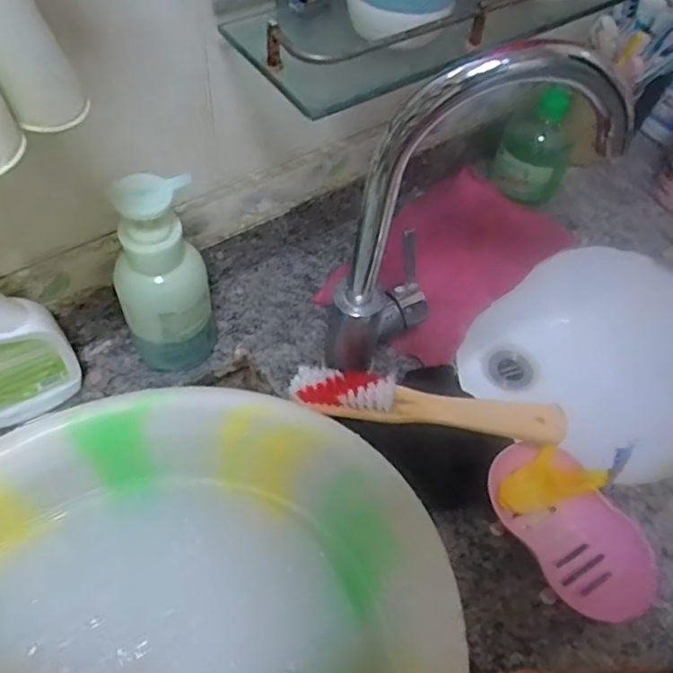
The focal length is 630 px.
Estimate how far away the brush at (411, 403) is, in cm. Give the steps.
Edge pixels: (289, 387), (566, 422)
True span parallel to the image plane ≈ 24.1 cm
Apparent span = sqrt((566 - 289)^2 + (422 - 387)^2) = 279 px
Depth = focal length * true span / apparent span = 630 * 24.1 / 279 = 54.4 cm
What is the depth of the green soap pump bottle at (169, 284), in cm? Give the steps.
Edge pixels: (143, 173), (176, 371)
True span parallel to the image plane ≈ 16.9 cm
Apparent span = sqrt((176 - 143)^2 + (371 - 173)^2) = 201 px
Depth = focal length * true span / apparent span = 630 * 16.9 / 201 = 53.0 cm
